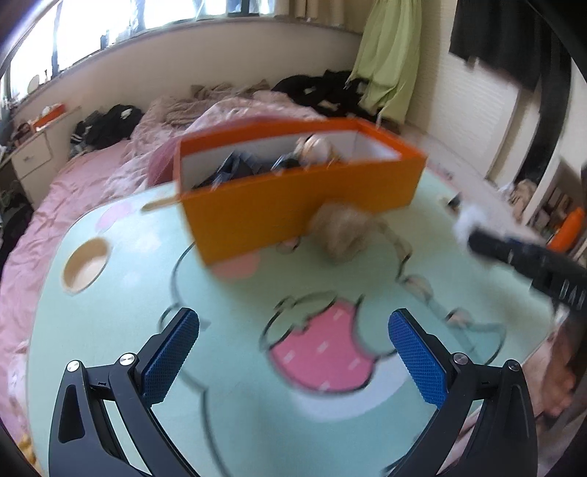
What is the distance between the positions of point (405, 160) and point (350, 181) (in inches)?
2.56

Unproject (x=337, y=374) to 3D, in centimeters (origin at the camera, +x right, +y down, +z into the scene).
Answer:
(2.4, 7.5, 11.4)

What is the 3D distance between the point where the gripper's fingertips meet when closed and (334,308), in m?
0.03

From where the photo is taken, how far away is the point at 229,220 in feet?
0.47

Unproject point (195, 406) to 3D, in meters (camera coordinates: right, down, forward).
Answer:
(-0.057, 0.091, 0.094)

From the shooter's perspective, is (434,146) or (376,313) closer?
(376,313)

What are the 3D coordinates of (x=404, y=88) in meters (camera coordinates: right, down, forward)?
(0.462, -0.676, 0.704)

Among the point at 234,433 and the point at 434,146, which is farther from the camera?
the point at 434,146

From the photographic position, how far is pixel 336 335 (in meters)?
0.13

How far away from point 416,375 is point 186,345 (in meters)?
0.10

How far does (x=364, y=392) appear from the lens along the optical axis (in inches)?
4.15

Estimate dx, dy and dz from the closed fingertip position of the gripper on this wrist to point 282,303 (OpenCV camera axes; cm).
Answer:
(-0.9, 0.4, 1.7)

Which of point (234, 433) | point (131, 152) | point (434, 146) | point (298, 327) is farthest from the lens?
point (434, 146)

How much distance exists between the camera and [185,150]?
199 mm

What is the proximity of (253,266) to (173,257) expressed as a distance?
71 mm

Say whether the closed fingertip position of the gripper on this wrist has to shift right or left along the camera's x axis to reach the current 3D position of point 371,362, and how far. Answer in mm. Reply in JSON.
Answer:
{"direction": "right", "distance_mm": 46}

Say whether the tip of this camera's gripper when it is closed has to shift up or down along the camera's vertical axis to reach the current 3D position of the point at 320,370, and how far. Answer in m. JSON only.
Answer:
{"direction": "down", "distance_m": 0.038}

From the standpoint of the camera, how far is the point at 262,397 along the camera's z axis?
0.10 metres

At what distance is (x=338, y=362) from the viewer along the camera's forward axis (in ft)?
0.39

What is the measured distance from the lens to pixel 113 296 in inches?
5.38

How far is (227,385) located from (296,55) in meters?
1.29

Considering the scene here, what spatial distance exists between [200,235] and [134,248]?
94 mm

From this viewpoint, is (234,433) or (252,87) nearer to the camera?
(234,433)

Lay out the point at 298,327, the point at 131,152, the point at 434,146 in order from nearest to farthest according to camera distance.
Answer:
the point at 298,327 → the point at 131,152 → the point at 434,146

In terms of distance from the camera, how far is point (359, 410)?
98mm

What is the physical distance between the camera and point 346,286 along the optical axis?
0.522ft

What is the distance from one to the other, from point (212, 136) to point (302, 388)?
0.776 feet
